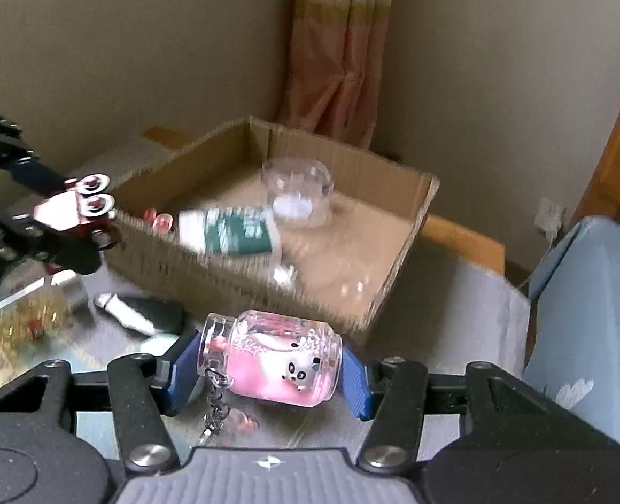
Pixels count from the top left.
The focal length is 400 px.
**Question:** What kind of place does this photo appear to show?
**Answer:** It appears to be an indoor room with plain walls and a curtain in the corner.

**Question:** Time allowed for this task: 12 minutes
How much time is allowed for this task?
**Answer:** The time allowed for this task is 12 minutes.

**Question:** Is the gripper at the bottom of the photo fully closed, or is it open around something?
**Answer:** Open around an object

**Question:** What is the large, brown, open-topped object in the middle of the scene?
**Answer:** A cardboard box

**Question:** How far away from the viewer does the green-and-white tube at (234, 232) sit in m? Leave out the unit.
**Answer:** 0.33

**Question:** Which sits further from the lens, pixel (90, 4) or pixel (105, 421)?
**Answer:** pixel (90, 4)

**Question:** Along the camera's depth axis, how much farther is the spot at (25, 317) than the small pink bottle keychain at (276, 359) in m? Leave out the unit.
**Answer:** 0.13

